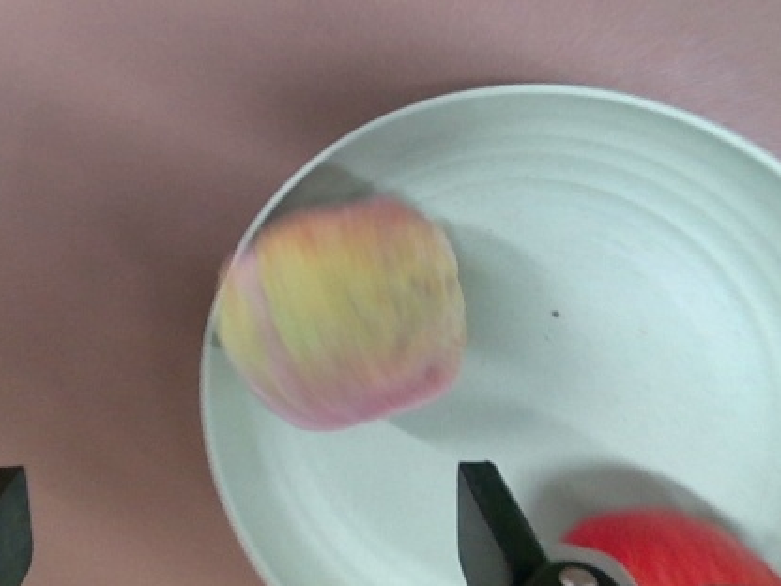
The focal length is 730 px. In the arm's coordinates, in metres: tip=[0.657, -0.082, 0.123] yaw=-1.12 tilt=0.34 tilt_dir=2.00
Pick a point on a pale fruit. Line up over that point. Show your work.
Pale fruit: at (342, 312)
Spot straight below the gripper: (320, 389)
Gap right in the image: about 0.007 m
Gap up in the image: about 0.024 m
Image right, in the arm's axes = (cos(yaw), sin(yaw)) = (cos(-1.12), sin(-1.12)) = (0.436, -0.900)
Image up, in the arm's axes = (-sin(yaw), cos(yaw)) = (0.900, 0.436)
Move = gap right * image right + gap up * image up = 0.007 * (0.436, -0.900) + 0.024 * (0.900, 0.436) = (0.025, 0.004) m
Target = tip + move = (0.657, -0.082) + (0.025, 0.004) = (0.682, -0.078) m
Distance to move = sqrt(0.025^2 + 0.004^2) = 0.025 m
Lined up before the move (within 0.02 m)? 0.025 >= 0.02, so no
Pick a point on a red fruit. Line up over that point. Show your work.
Red fruit: at (663, 566)
Spot straight below the gripper: (320, 389)
Gap right in the image: about 0.097 m
Gap up in the image: about -0.043 m
Image right, in the arm's axes = (cos(yaw), sin(yaw)) = (cos(-1.12), sin(-1.12)) = (0.436, -0.900)
Image up, in the arm's axes = (-sin(yaw), cos(yaw)) = (0.900, 0.436)
Move = gap right * image right + gap up * image up = 0.097 * (0.436, -0.900) + (-0.043) * (0.900, 0.436) = (0.004, -0.106) m
Target = tip + move = (0.657, -0.082) + (0.004, -0.106) = (0.661, -0.188) m
Distance to move = sqrt(0.004^2 + (-0.106)^2) = 0.106 m
Lined up before the move (within 0.02 m)? 0.106 >= 0.02, so no
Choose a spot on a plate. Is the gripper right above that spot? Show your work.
Plate: at (663, 265)
Spot straight below the gripper: (320, 389)
Gap right in the image: about 0.100 m
Gap up in the image: about 0.033 m
Image right, in the arm's axes = (cos(yaw), sin(yaw)) = (cos(-1.12), sin(-1.12)) = (0.436, -0.900)
Image up, in the arm's axes = (-sin(yaw), cos(yaw)) = (0.900, 0.436)
Move = gap right * image right + gap up * image up = 0.100 * (0.436, -0.900) + 0.033 * (0.900, 0.436) = (0.073, -0.076) m
Target = tip + move = (0.657, -0.082) + (0.073, -0.076) = (0.730, -0.158) m
Distance to move = sqrt(0.073^2 + (-0.076)^2) = 0.105 m
Lined up (within 0.02 m)? 0.105 >= 0.02, so no
